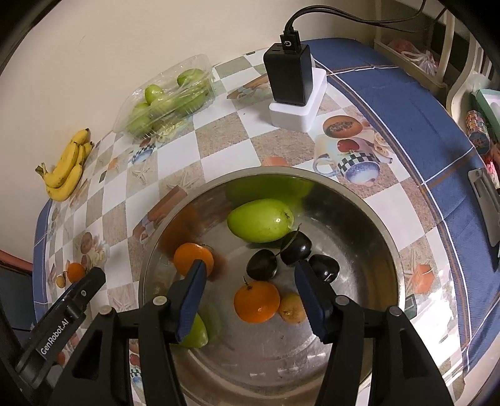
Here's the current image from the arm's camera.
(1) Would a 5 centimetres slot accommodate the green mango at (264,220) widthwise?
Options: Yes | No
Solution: Yes
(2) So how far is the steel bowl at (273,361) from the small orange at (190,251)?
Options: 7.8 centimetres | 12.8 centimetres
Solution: 12.8 centimetres
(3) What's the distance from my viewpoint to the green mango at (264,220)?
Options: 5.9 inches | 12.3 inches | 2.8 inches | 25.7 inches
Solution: 5.9 inches
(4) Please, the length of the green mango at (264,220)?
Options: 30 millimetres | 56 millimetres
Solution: 56 millimetres
